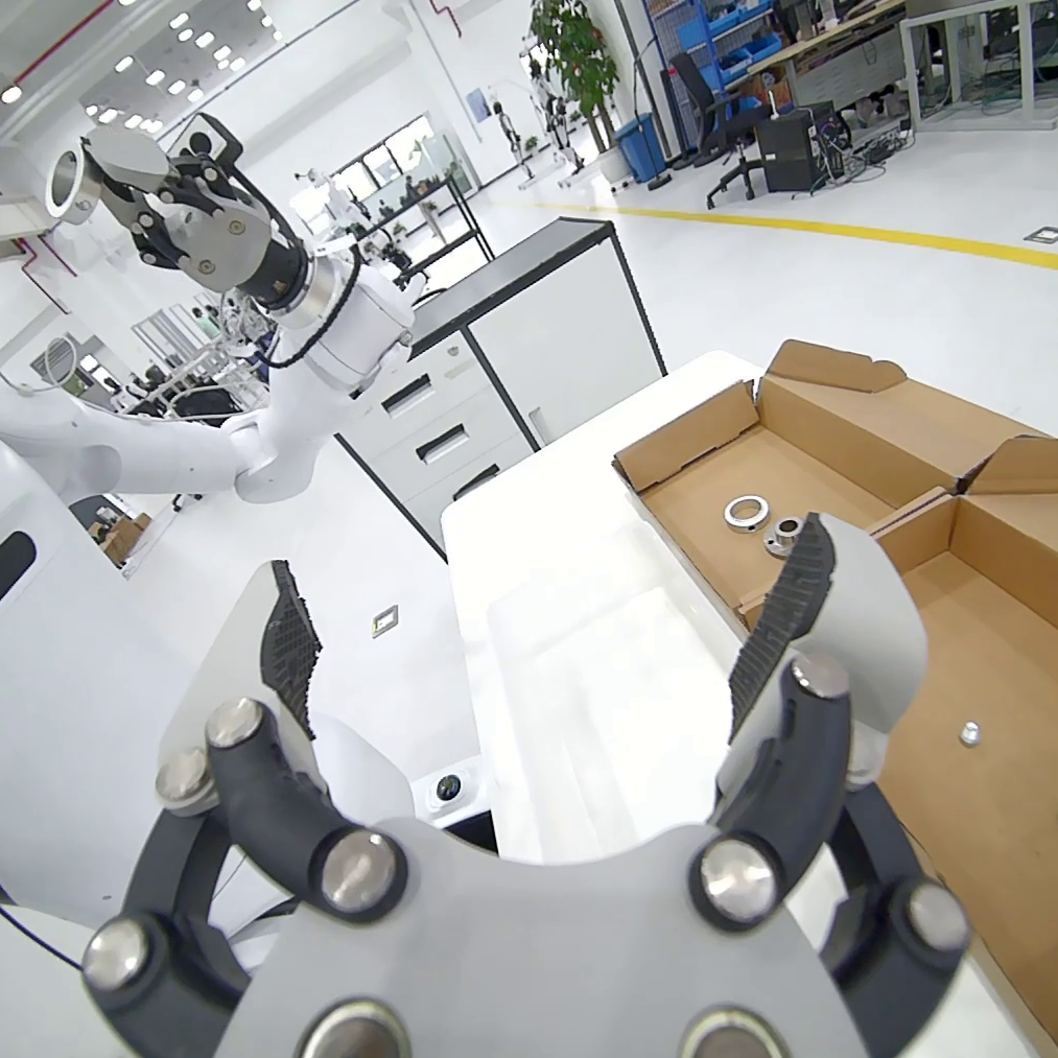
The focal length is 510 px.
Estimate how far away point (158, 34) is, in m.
4.17
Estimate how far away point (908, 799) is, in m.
0.34
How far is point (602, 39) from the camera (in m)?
4.27
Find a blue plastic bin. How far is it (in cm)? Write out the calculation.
Pixel: (642, 150)
Edge pixels: (631, 122), (655, 176)
Size in pixels = √((655 - 631)² + (176 - 122)²) = 59 px
True size ≈ 47.8 cm
Depth = focal length · true size / size in pixels = 510 · 47.8 / 59 = 413.2 cm
